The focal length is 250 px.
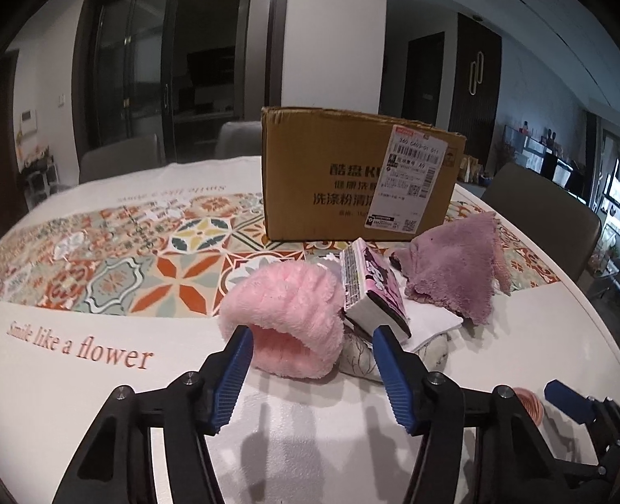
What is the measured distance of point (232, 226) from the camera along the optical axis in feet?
1.080

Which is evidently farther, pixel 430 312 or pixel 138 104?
pixel 138 104

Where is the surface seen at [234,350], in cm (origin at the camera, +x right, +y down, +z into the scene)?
(-3.0, 3.9, 9.1)

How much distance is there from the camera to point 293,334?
12.3 cm

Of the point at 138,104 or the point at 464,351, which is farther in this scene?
the point at 138,104

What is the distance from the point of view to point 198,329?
184 millimetres

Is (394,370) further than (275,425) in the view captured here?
No

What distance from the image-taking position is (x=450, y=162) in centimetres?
25.0

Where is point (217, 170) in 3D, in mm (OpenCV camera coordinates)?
(-228, -206, 572)

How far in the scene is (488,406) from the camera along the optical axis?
0.057 metres

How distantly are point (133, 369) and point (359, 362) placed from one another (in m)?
0.170

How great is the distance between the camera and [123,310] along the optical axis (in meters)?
0.190

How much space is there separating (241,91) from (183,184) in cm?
130.5

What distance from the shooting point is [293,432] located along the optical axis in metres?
0.122

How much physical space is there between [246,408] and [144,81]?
3.770 metres

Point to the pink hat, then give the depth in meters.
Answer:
(283, 315), 0.121 meters

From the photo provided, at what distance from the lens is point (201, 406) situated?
0.061 meters

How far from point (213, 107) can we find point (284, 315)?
3818 millimetres
